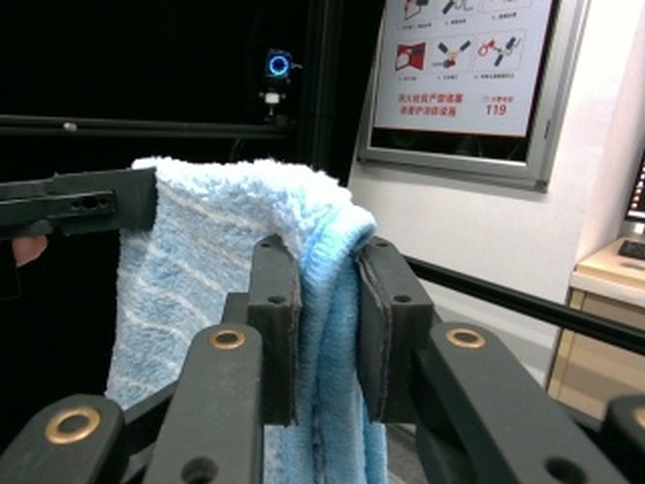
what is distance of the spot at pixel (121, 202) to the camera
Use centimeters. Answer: Around 17.1 centimeters.
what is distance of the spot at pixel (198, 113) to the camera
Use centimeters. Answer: Around 120.5 centimeters.
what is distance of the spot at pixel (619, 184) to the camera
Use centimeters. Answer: Around 134.7 centimeters.
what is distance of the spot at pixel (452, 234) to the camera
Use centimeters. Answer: Around 141.1 centimeters.
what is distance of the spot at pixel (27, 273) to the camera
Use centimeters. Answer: Around 105.7 centimeters.
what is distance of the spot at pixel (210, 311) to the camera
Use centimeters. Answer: Around 16.1 centimeters.
